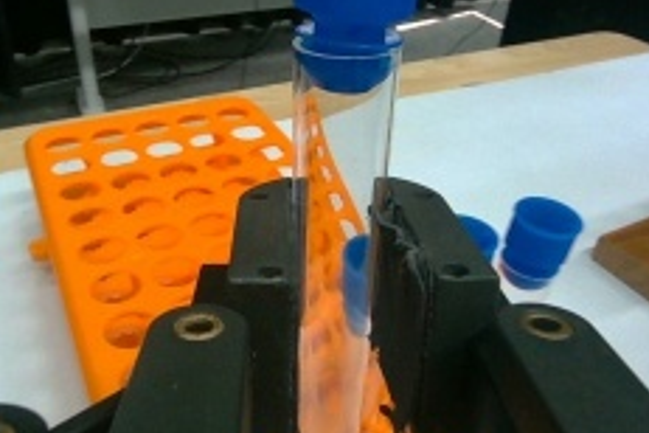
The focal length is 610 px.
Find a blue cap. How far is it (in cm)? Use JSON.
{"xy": [543, 226], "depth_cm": 14.6}
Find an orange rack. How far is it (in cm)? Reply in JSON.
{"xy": [144, 175], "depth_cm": 28.3}
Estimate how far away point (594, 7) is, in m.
1.31
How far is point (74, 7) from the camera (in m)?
1.56
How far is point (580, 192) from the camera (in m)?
0.37
